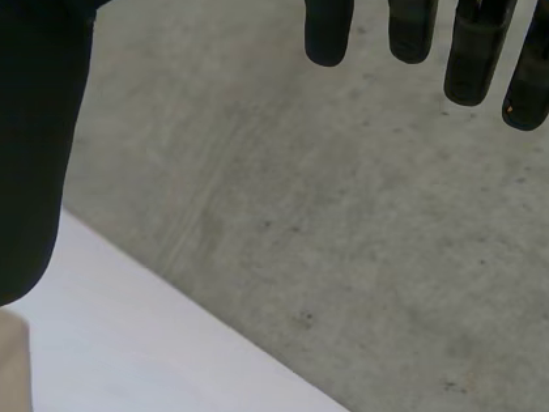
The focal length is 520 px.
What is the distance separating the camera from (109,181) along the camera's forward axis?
2.509 ft

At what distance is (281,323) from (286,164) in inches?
8.44

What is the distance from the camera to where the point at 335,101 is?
26.07 inches

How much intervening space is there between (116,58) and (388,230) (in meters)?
0.45

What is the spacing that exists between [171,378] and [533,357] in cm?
42.8

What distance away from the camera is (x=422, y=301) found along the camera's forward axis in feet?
2.08

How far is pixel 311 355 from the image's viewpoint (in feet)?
2.23

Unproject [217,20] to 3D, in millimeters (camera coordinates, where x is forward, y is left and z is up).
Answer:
(707, 74, 245)

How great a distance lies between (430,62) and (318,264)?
289mm

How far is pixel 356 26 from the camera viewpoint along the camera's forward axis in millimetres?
652

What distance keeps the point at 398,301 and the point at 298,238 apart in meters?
0.15

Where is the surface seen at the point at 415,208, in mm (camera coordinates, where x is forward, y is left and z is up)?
(635, -176, -4)

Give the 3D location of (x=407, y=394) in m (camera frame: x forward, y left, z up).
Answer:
(0.643, -0.172, -0.244)

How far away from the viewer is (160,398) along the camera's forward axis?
0.50 m

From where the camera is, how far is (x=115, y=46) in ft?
2.47

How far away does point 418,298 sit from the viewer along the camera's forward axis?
636mm

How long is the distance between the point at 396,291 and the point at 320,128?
22.9 cm

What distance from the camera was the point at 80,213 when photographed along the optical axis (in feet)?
2.56
